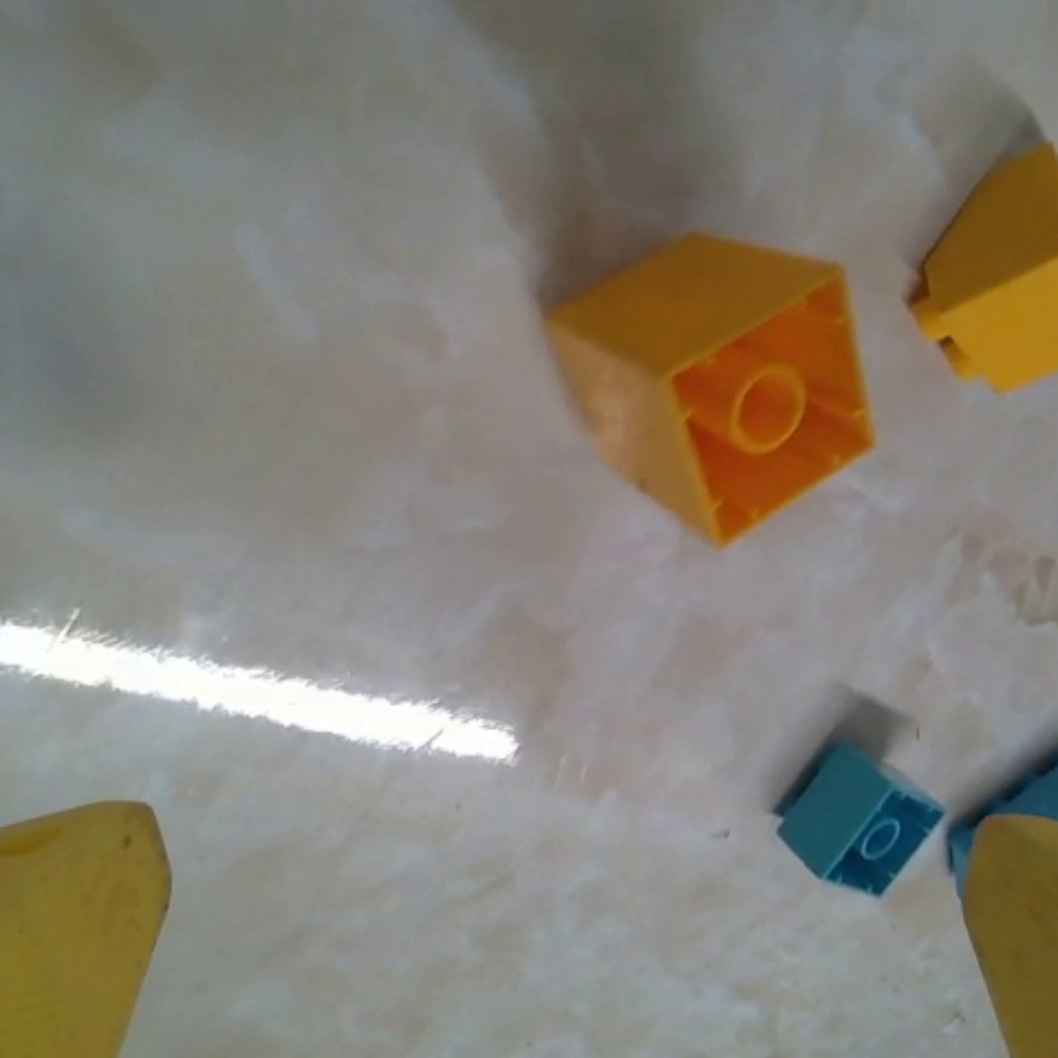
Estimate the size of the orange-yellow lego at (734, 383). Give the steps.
Real span ≈ 4.7 cm
Edges: (659, 251), (797, 495)
Apparent span = √((797 − 659)² + (495 − 251)²) = 280 px
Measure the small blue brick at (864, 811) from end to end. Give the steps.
Real span ≈ 3.3 cm
Edges: (816, 874), (893, 774)
Apparent span = √((893 − 816)² + (874 − 774)²) = 126 px
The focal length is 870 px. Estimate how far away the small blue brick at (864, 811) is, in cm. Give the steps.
Depth = focal length × real span / apparent span = 870 × 3.3 / 126 = 22.8 cm
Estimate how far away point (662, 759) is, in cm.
21.1
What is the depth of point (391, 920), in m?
0.194
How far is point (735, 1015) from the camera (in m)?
0.278
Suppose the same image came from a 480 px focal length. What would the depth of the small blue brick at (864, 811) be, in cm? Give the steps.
Depth = focal length × real span / apparent span = 480 × 3.3 / 126 = 12.6 cm
